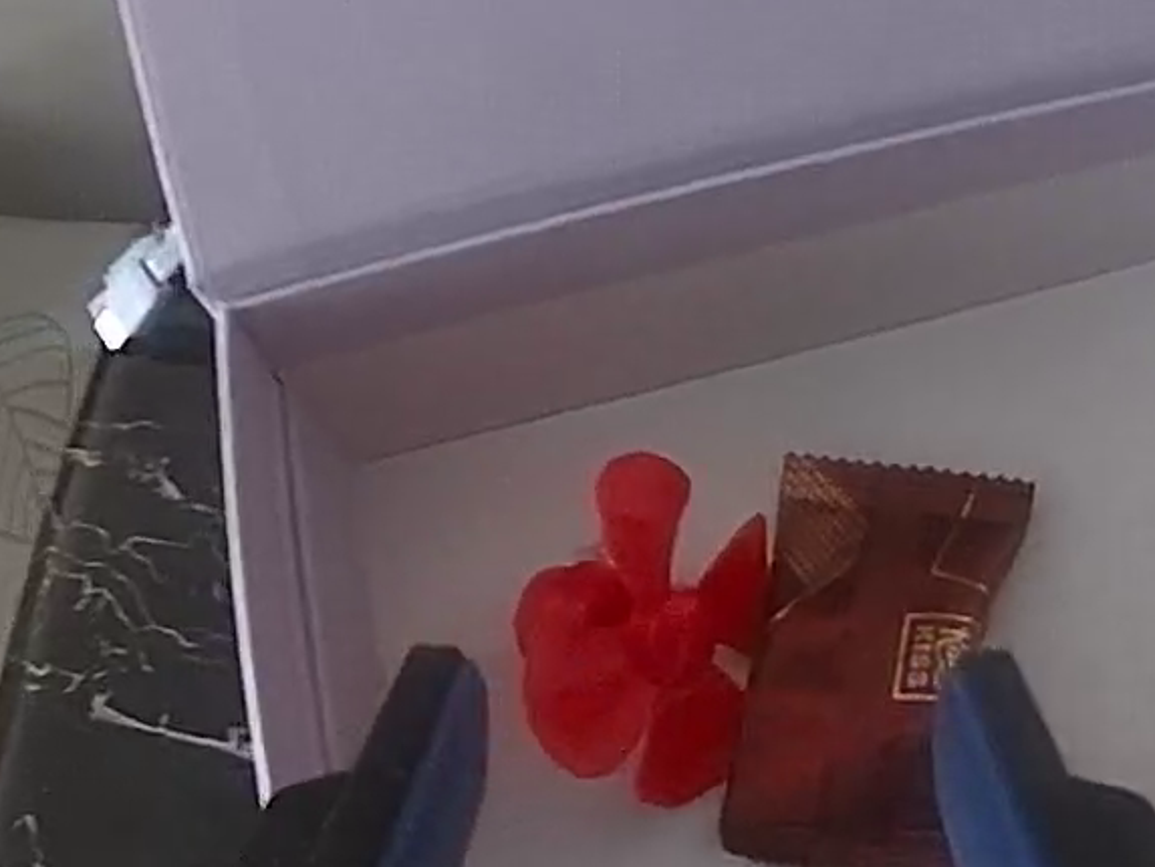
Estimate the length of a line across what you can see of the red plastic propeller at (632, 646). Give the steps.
Actual size ≈ 4.7 cm
Edges: (601, 782), (675, 461)
Apparent size = √((675 − 601)² + (782 − 461)²) = 329 px
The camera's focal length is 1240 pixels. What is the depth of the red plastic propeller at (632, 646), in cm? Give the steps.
Distance from the camera = focal length × actual size ÷ apparent size = 1240 × 4.7 ÷ 329 = 17.7 cm
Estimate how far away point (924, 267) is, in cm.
20.7
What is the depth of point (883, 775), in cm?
17.4
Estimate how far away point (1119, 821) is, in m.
0.085
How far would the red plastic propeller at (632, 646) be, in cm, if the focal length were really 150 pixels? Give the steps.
Distance from the camera = focal length × actual size ÷ apparent size = 150 × 4.7 ÷ 329 = 2.1 cm
